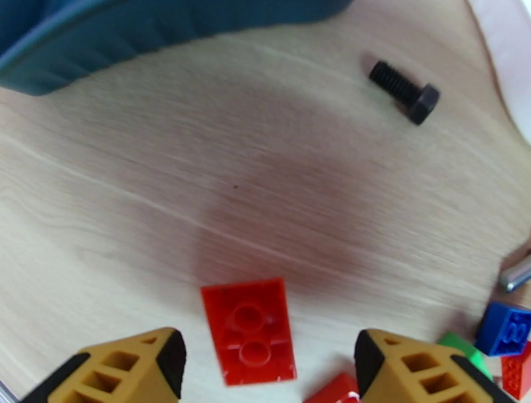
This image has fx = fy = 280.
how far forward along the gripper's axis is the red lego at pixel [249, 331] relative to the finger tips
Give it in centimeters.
1.0 centimeters
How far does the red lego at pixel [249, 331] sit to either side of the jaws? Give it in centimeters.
1.0 centimeters to the left
